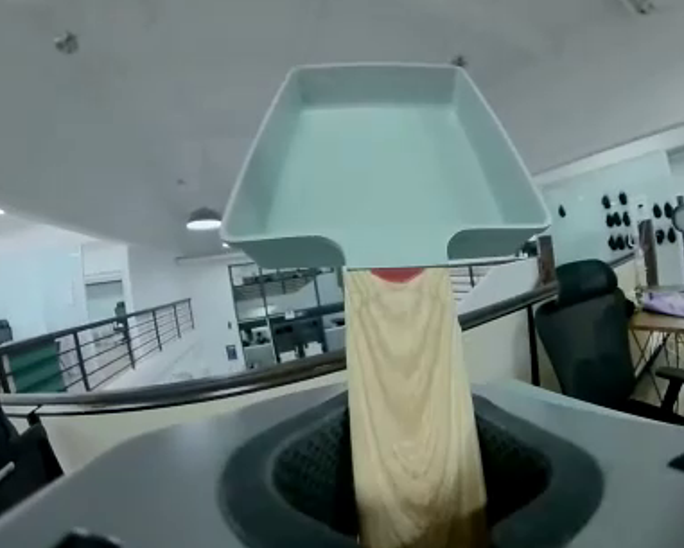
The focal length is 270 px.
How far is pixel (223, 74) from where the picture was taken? 2.45 m
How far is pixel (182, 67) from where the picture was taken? 2.21 m
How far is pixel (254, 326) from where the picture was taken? 6.71 m
